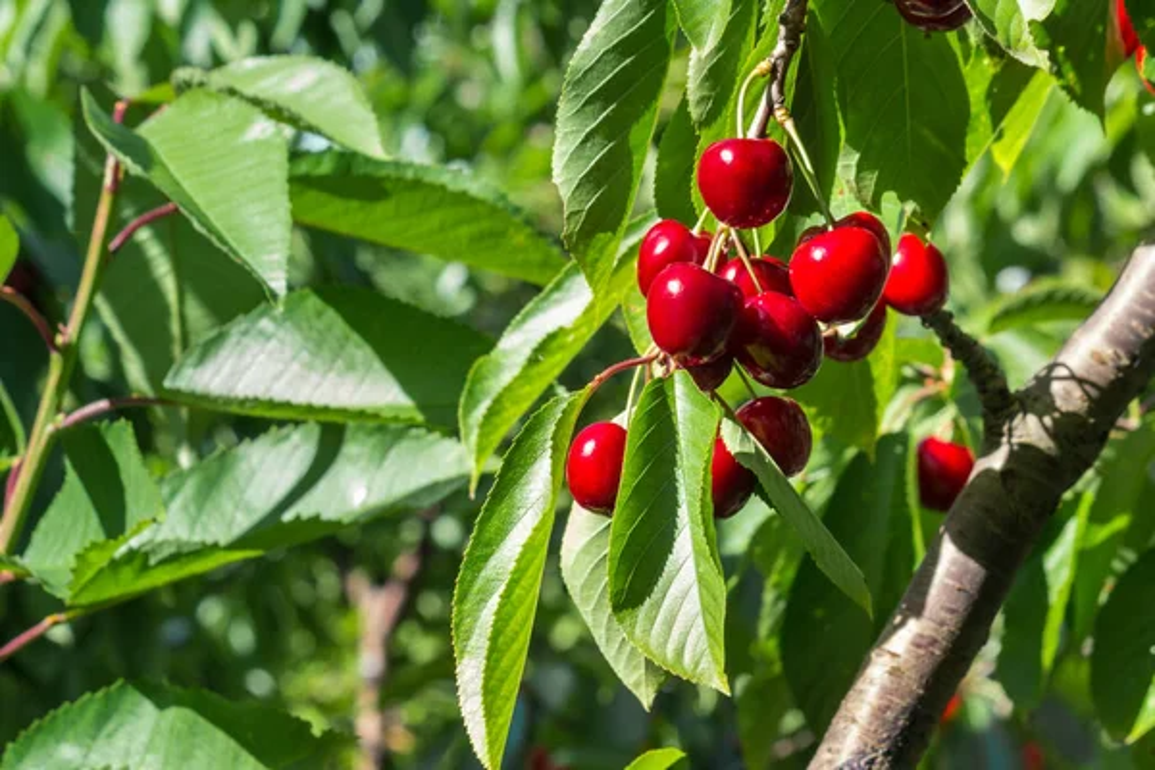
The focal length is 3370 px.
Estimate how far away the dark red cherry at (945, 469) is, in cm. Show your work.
Opposite edges: (939, 437), (939, 512)
Actual span ≈ 2.3 cm
Apparent span = 512 − 437 = 75 px
Depth = focal length × actual span ÷ apparent span = 3370 × 2.3 ÷ 75 = 103.3 cm
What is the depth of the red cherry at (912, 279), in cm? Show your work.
Opposite edges: (913, 232), (913, 316)
Actual span ≈ 2.2 cm
Apparent span = 316 − 232 = 84 px
Depth = focal length × actual span ÷ apparent span = 3370 × 2.2 ÷ 84 = 88.3 cm
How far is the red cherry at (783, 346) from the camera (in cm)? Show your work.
Opposite edges: (776, 291), (776, 389)
Actual span ≈ 2.3 cm
Apparent span = 389 − 291 = 98 px
Depth = focal length × actual span ÷ apparent span = 3370 × 2.3 ÷ 98 = 79.1 cm
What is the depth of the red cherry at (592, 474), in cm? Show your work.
Opposite edges: (607, 420), (592, 513)
Actual span ≈ 2.3 cm
Apparent span = √((607 − 592)² + (513 − 420)²) = 94 px
Depth = focal length × actual span ÷ apparent span = 3370 × 2.3 ÷ 94 = 82.5 cm
